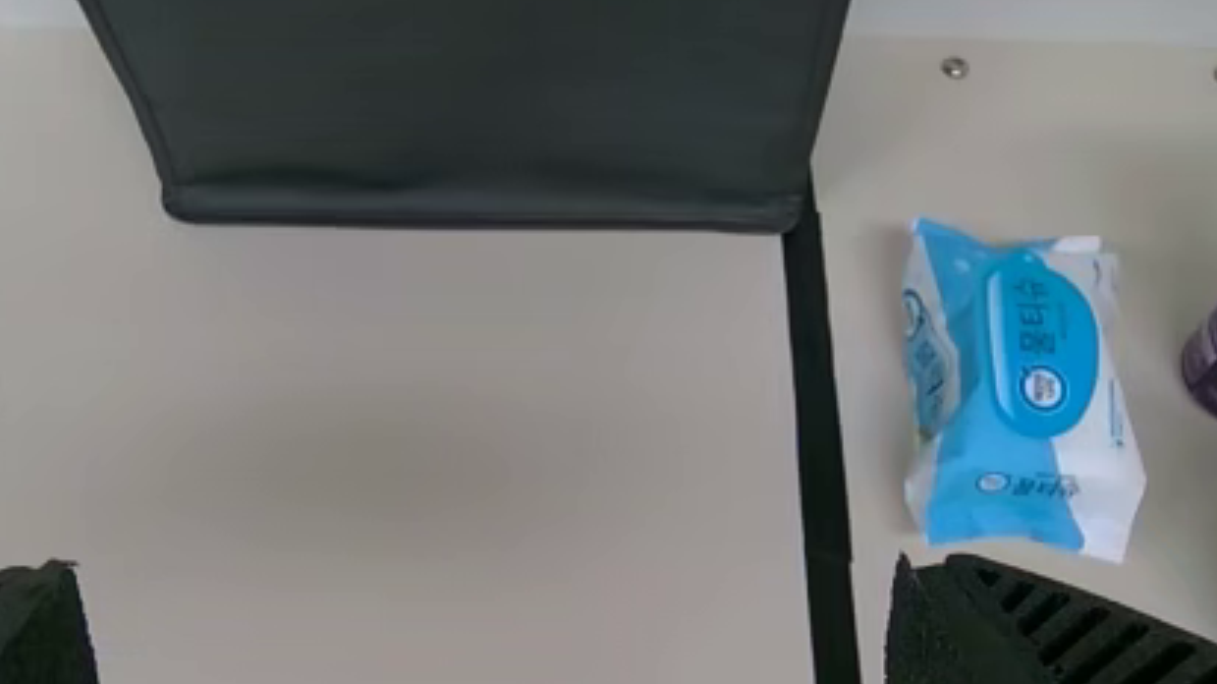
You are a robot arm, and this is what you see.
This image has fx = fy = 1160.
The blue wipes pack at (1026, 437) is roughly 7.9 centimeters across.
The estimate for the length of the blue wipes pack at (1026, 437) is 11.9 centimeters.
